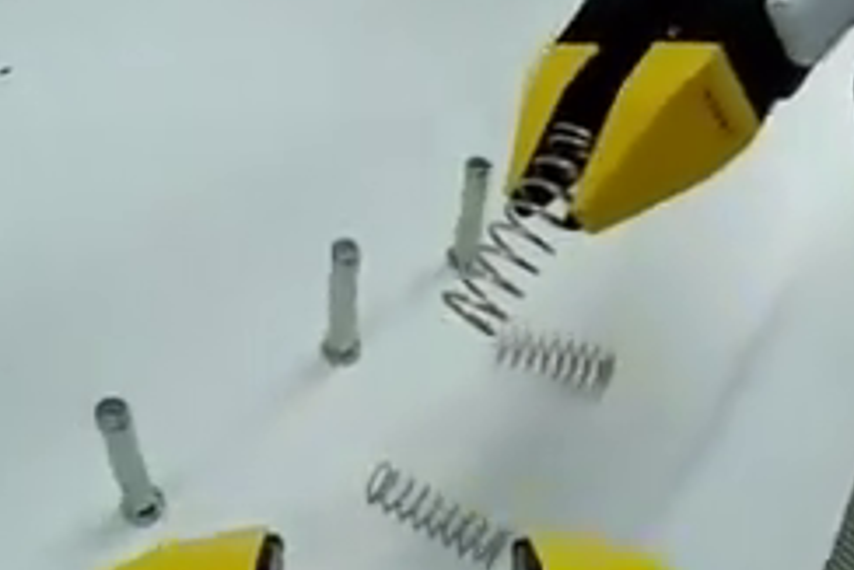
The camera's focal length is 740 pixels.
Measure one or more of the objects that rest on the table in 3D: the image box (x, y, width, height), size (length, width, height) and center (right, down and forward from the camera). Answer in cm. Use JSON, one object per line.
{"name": "metal bolt", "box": [94, 399, 70, 126], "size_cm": [1.4, 0.8, 5.9], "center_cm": [-9.7, 6.4, 22.5]}
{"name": "metal bolt", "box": [322, 238, 38, 126], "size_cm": [1.2, 0.7, 5.6], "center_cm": [-3.3, 1.1, 29.6]}

